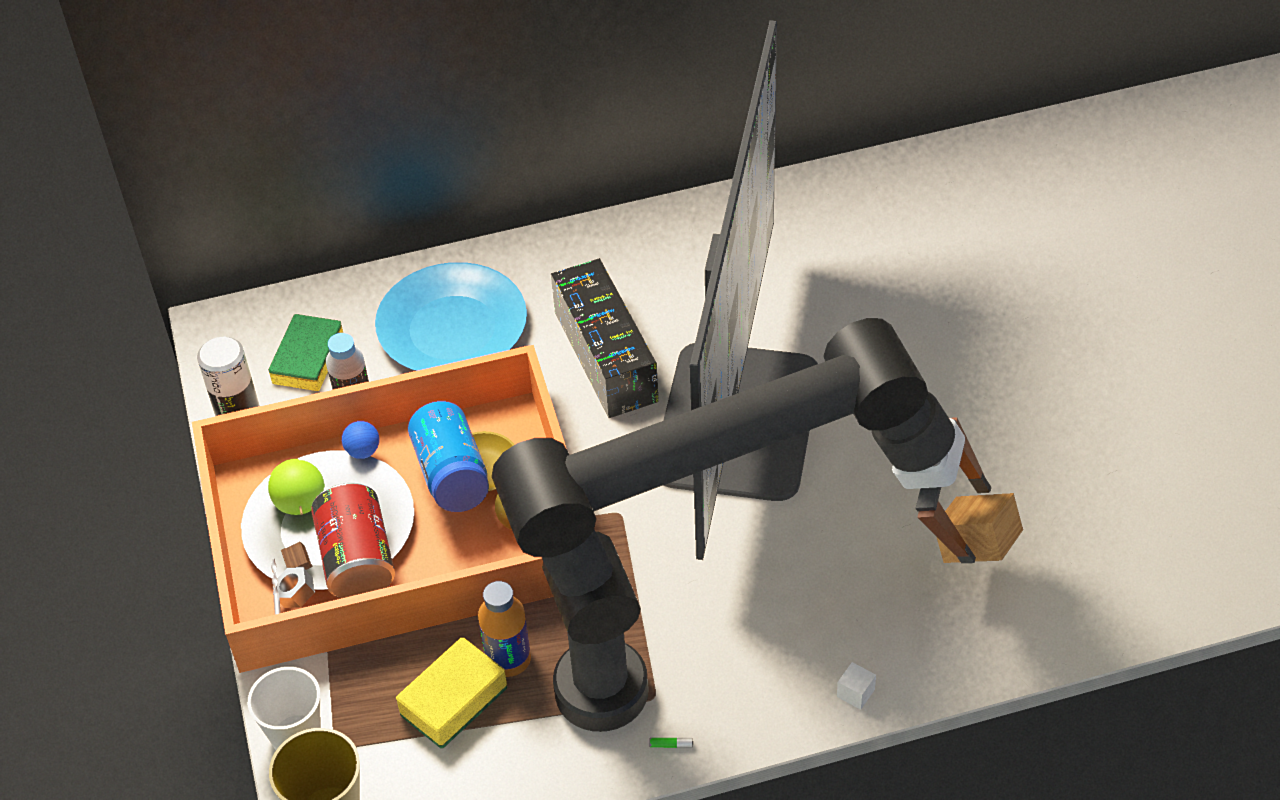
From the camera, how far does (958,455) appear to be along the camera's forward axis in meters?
2.049

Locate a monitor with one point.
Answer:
[733, 319]

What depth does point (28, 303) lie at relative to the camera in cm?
363.1

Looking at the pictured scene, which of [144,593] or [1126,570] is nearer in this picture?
[1126,570]

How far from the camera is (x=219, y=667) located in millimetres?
3115

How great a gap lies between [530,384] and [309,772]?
561mm

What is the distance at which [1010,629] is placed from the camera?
2.168m

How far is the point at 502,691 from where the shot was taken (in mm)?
2136

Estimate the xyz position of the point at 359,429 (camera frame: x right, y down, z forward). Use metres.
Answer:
(-0.319, 0.034, 2.298)

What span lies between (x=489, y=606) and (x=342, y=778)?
0.750 ft

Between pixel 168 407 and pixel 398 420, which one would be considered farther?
pixel 168 407

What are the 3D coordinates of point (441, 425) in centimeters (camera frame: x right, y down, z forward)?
(-22.1, 2.8, 225.5)

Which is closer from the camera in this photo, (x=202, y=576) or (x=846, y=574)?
(x=846, y=574)

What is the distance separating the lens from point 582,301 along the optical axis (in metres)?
2.403

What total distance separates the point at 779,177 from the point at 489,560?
69.8cm

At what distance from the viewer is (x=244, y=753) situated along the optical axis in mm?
3015

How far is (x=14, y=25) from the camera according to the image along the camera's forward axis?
13.582ft

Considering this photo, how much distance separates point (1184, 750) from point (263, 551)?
1445mm
